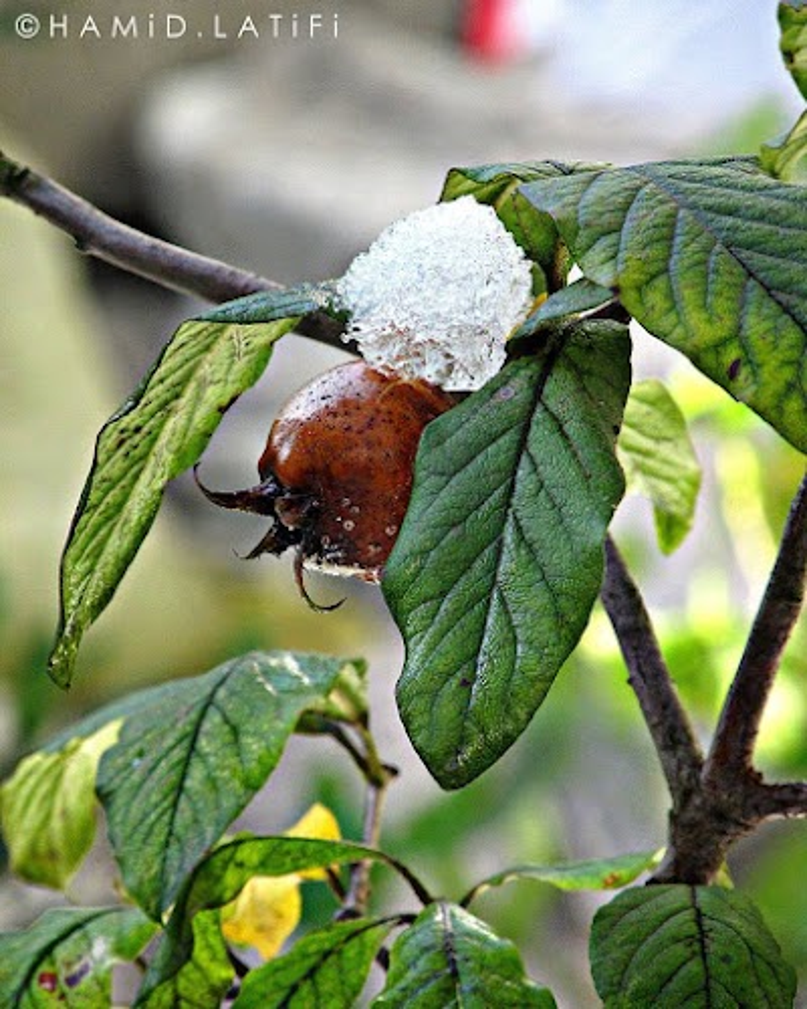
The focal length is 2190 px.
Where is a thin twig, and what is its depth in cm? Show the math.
Location: (650, 679)
Edge pixels: (606, 539), (690, 794)
Size in the image = √((690 − 606)² + (794 − 539)²) = 268 px
Real size ≈ 4.7 cm
Depth = focal length × real size / size in the image = 2190 × 4.7 / 268 = 38.4 cm
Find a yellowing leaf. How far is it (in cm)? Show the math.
Location: (277, 892)
Edge pixels: (243, 945), (329, 810)
Size in the image = √((329 − 243)² + (945 − 810)²) = 160 px
Real size ≈ 3.3 cm
Depth = focal length × real size / size in the image = 2190 × 3.3 / 160 = 45.2 cm
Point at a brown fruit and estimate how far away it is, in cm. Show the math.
Location: (339, 469)
Edge pixels: (297, 578), (392, 376)
Size in the image = √((392 − 297)² + (578 − 376)²) = 223 px
Real size ≈ 3.5 cm
Depth = focal length × real size / size in the image = 2190 × 3.5 / 223 = 34.4 cm
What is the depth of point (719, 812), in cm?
37.0
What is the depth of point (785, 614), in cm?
35.5
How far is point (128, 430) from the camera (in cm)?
34.4
